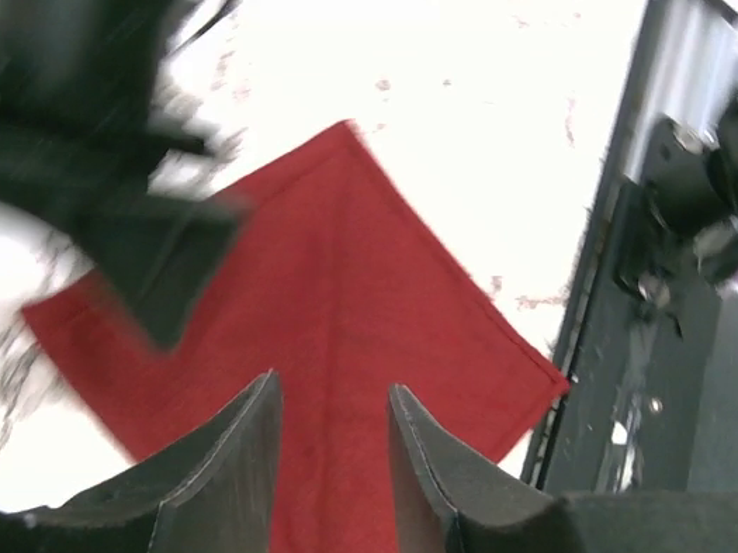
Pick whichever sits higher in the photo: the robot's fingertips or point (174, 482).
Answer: the robot's fingertips
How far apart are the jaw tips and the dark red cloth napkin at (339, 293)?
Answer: about 0.214 meters
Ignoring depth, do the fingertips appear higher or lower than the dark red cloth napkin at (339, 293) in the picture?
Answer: lower
